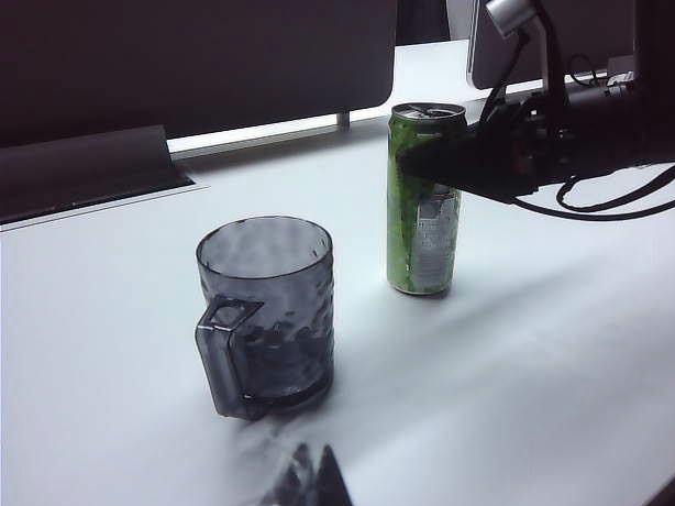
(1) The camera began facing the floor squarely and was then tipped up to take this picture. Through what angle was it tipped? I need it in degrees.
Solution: 61°
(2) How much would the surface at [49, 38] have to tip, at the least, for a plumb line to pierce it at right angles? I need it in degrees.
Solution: 86°
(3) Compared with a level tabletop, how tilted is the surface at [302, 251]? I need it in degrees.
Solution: 88°
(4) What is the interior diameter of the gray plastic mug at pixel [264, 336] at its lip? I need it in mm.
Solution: 66 mm
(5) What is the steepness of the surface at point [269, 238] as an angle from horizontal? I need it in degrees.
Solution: 88°
